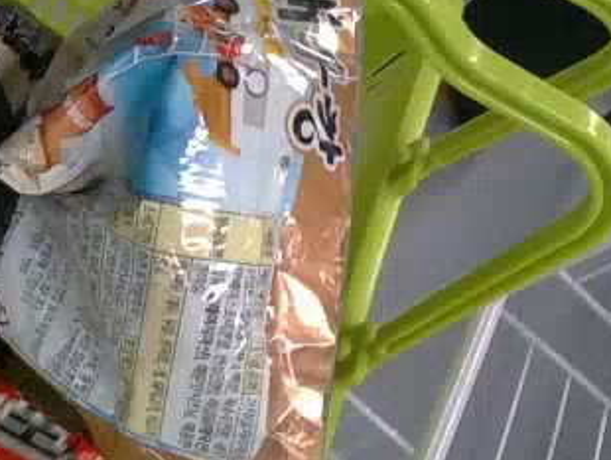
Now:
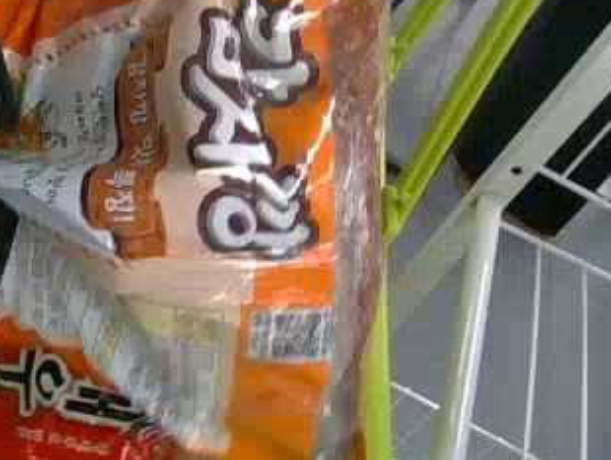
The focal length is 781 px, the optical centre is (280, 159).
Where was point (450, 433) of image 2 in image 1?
out of view
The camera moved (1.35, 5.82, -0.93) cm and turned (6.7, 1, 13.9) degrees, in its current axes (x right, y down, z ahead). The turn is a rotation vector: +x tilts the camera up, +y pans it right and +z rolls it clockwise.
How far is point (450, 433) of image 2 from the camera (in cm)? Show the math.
Same point in image 1: out of view, so can't triangulate
Depth by eye ~ 27.0 cm
